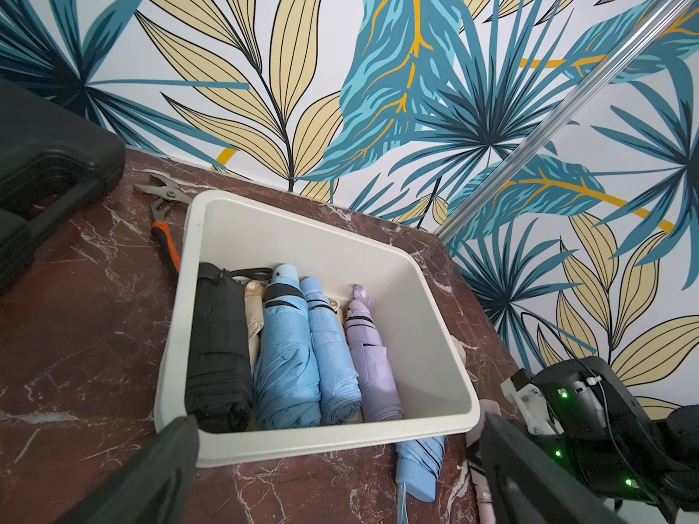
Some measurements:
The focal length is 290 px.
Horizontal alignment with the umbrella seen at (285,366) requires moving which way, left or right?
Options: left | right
left
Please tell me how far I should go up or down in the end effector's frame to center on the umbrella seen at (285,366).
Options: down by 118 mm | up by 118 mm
down by 118 mm
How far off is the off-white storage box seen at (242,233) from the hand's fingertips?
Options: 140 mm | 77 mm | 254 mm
254 mm
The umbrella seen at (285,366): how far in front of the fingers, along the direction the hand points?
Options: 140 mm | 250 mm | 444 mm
140 mm
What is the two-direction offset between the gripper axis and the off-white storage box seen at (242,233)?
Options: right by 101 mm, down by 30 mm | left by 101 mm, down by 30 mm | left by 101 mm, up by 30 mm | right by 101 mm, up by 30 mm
left by 101 mm, down by 30 mm
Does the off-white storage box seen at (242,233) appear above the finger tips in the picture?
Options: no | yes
yes
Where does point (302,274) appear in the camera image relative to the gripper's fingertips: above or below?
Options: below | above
above
